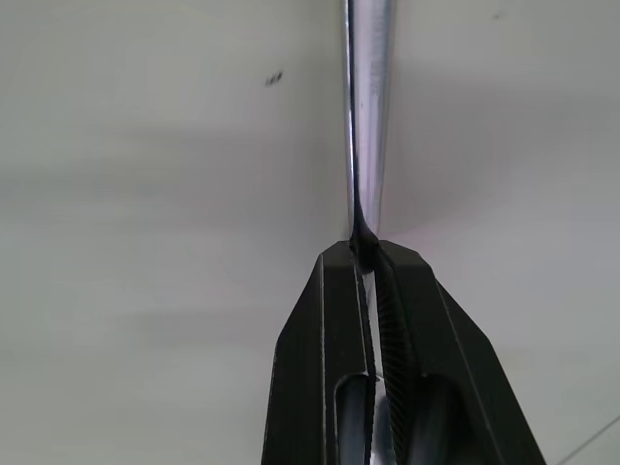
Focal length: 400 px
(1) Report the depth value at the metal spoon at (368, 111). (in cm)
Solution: 8.6 cm
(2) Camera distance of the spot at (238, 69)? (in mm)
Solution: 84 mm
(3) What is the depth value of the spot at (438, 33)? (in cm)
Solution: 8.3 cm
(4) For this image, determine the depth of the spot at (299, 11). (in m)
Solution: 0.079 m
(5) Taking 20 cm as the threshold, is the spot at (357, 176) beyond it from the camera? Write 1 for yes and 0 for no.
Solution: 0
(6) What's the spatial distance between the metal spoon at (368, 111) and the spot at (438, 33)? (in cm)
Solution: 2.2 cm
